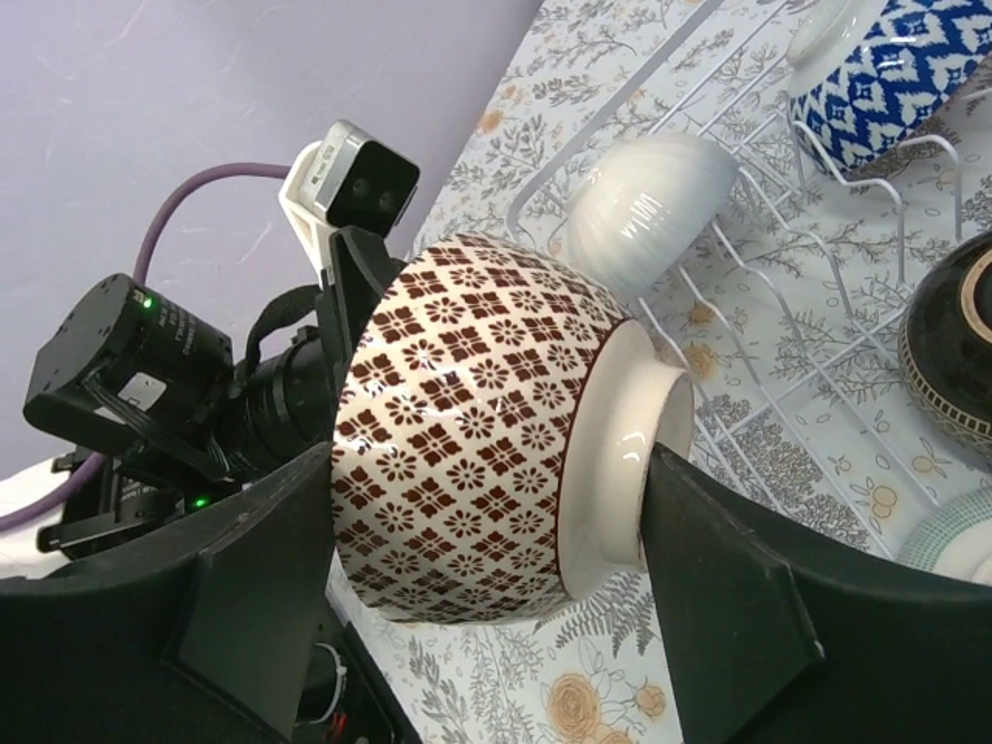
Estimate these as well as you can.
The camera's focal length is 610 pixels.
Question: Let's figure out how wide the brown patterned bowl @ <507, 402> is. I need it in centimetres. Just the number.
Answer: 6.9

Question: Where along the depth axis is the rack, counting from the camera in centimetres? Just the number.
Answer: 38.7

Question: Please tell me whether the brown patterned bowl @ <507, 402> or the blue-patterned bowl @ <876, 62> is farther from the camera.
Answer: blue-patterned bowl

